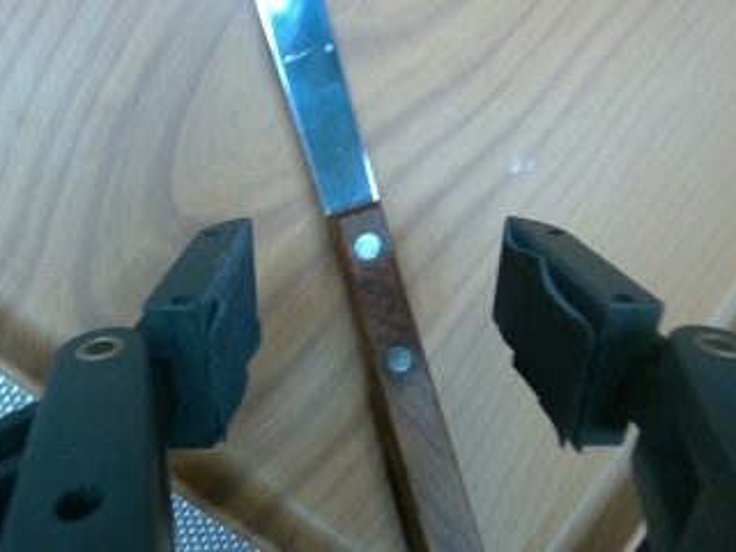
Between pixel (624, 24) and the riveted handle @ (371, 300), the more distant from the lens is pixel (624, 24).
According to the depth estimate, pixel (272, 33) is 11 cm from the camera.
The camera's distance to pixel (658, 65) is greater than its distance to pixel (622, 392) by 7 cm.
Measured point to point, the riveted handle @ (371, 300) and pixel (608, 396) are 5 cm apart.
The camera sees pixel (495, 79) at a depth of 13 cm.
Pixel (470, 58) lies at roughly 13 cm from the camera.
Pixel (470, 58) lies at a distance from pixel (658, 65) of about 6 cm.
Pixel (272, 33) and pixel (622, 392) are 10 cm apart.
